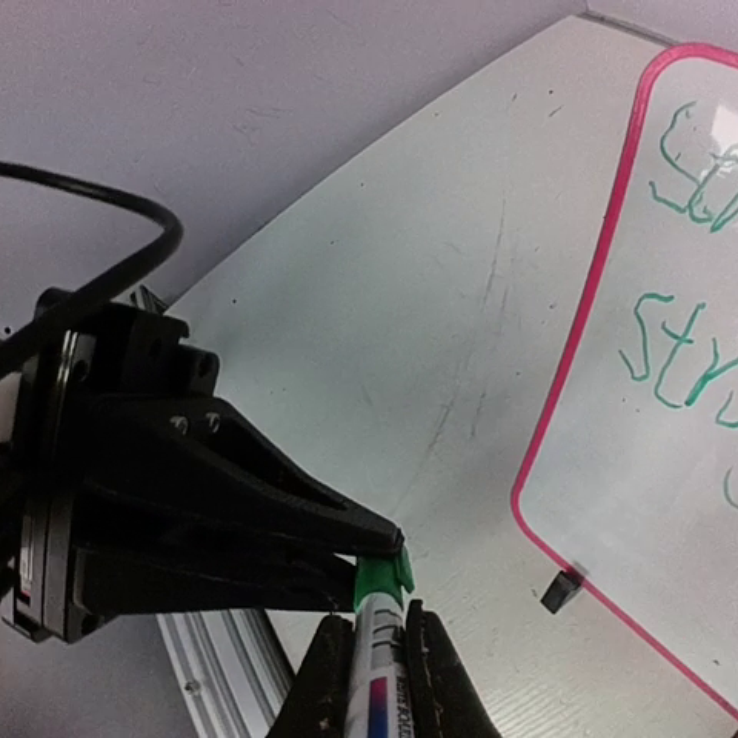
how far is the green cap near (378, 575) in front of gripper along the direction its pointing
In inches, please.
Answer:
About 0.9 inches.
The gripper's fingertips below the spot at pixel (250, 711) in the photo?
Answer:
No.
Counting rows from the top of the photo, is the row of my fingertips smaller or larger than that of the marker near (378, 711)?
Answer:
The row number is smaller for the fingertips.
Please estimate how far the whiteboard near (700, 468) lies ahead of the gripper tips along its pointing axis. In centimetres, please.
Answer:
Something like 9.8 centimetres.
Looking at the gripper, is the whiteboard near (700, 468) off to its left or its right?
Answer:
It's right for the whiteboard near (700, 468).
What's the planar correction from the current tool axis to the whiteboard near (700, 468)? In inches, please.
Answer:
You'd move 5.5 inches right and 1.5 inches down.
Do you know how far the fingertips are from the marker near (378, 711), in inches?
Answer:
The marker near (378, 711) is 1.3 inches away.
